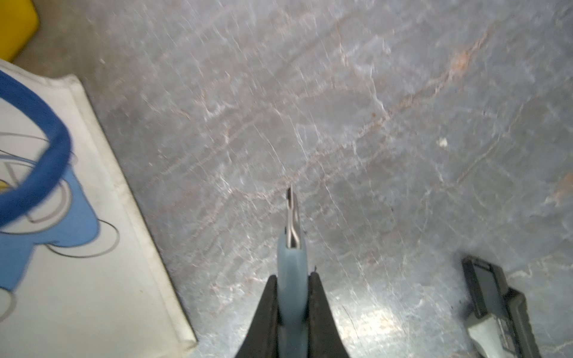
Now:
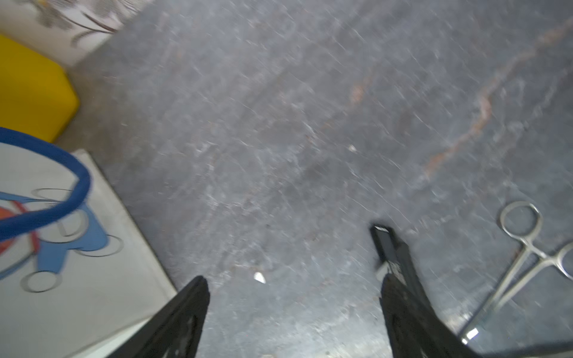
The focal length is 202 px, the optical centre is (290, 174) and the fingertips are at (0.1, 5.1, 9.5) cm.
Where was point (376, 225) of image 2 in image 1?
[470, 257]
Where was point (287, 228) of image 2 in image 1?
[333, 240]
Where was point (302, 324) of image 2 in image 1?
out of view
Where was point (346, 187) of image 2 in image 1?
[427, 196]
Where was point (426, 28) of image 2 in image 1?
out of view
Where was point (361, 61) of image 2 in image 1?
[471, 16]
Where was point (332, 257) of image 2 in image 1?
[398, 290]
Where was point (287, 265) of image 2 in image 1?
[328, 291]
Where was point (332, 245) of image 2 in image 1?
[398, 274]
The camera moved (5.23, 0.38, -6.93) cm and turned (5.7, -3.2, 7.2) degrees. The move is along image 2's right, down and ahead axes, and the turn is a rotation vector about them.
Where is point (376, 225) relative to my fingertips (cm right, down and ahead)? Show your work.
Match in image 1: (470, 257)
Lens distortion: small
With the camera's turn undone = (470, 257) rotated by (-5.7, 3.2, -7.2) degrees = (511, 260)
Shift in x = 511 - 376 = 135 px
Pixels from centre = 511 - 290 = 221 px
Depth = (focal length × move right - pixels from centre × move ahead) / shift = (202 × 5.23 - 221 × (-6.93)) / 135 = (1056.46 - (-1531.53)) / 135 = 2587.99 / 135 = 19.2 cm
Right of the camera ≈ 8.2 cm
Down from the camera ≈ 4.6 cm
Offset = (right, down, depth) - fingertips = (8.2, 4.6, 19.2) - (0.1, 5.1, 9.5) = (8.1, -0.5, 9.7) cm
Would closing now pinch that exact spot? no
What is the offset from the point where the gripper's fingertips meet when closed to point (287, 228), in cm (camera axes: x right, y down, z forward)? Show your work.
Match in image 1: (333, 240)
Lens distortion: small
With the camera's turn undone = (333, 240) rotated by (-5.7, 3.2, -7.2) degrees = (357, 257)
Shift in x = 357 - 287 = 70 px
Pixels from centre = 357 - 290 = 67 px
Depth = (focal length × move right - pixels from centre × move ahead) / shift = (202 × 5.23 - 67 × (-6.93)) / 70 = (1056.46 - (-464.31)) / 70 = 1520.77 / 70 = 21.7 cm
Right of the camera ≈ -0.3 cm
Down from the camera ≈ 5.4 cm
Offset = (right, down, depth) - fingertips = (-0.3, 5.4, 21.7) - (0.1, 5.1, 9.5) = (-0.4, 0.3, 12.2) cm
Would closing now pinch that exact spot? no
